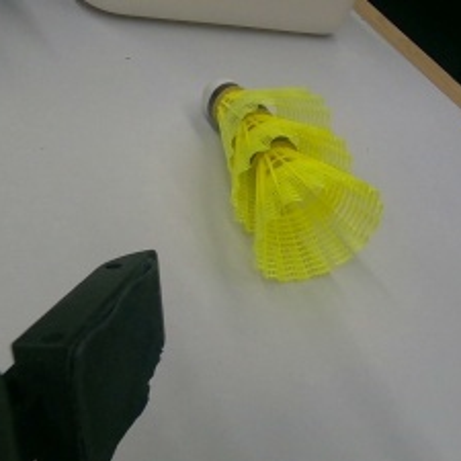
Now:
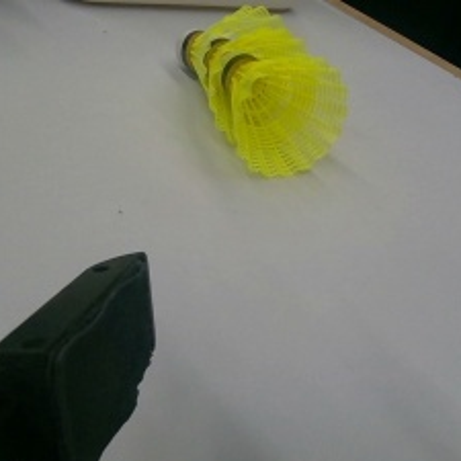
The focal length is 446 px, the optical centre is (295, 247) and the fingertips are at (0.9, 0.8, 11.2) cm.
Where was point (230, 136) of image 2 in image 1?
[248, 227]
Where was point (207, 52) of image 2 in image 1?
[241, 117]
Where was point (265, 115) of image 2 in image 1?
[288, 208]
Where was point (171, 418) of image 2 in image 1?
out of view
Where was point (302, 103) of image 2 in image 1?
[331, 200]
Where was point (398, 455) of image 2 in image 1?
out of view
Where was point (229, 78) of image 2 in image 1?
[259, 161]
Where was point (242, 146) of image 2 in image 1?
[260, 243]
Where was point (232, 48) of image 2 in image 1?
[270, 127]
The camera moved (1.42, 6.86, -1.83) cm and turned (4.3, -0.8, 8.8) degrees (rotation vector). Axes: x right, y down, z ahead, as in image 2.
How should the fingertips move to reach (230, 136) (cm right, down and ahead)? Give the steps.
Match in image 1: (248, 227)
Lens distortion: small
With the camera's turn undone = (248, 227) rotated by (-4.3, 0.8, -8.8) degrees = (254, 267)
Disparity in y = 267 - 136 = 131 px
Pixels from centre = 267 - 247 = 20 px
Depth = (focal length * move down - pixels from centre * move ahead) / disparity = (446 * 6.86 - 20 * (-1.83)) / 131 = (3059.56 - (-36.6)) / 131 = 3096.16 / 131 = 23.6 cm
Right of the camera = (x - centre x) * depth / focal length = (230 - 295) * 23.6 / 446 = -3.4 cm
Down from the camera = (y - centre y) * depth / focal length = (136 - 247) * 23.6 / 446 = -5.9 cm
From the fingertips = (right, down, depth) - fingertips = (-3.4, -5.9, 23.6) - (0.9, 0.8, 11.2) = (-4.3, -6.7, 12.4) cm
Between the fingers? no
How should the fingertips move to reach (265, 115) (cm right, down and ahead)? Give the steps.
Match in image 1: (288, 208)
Lens distortion: small
With the camera's turn undone = (288, 208) rotated by (-4.3, 0.8, -8.8) degrees = (291, 242)
Disparity in y = 242 - 115 = 127 px
Pixels from centre = 242 - 247 = -5 px
Depth = (focal length * move down - pixels from centre * move ahead) / disparity = (446 * 6.86 - (-5) * (-1.83)) / 127 = (3059.56 - 9.15) / 127 = 3050.41 / 127 = 24.0 cm
Right of the camera = (x - centre x) * depth / focal length = (265 - 295) * 24.0 / 446 = -1.6 cm
Down from the camera = (y - centre y) * depth / focal length = (115 - 247) * 24.0 / 446 = -7.1 cm
From the fingertips = (right, down, depth) - fingertips = (-1.6, -7.1, 24.0) - (0.9, 0.8, 11.2) = (-2.5, -7.9, 12.8) cm
Between the fingers? no
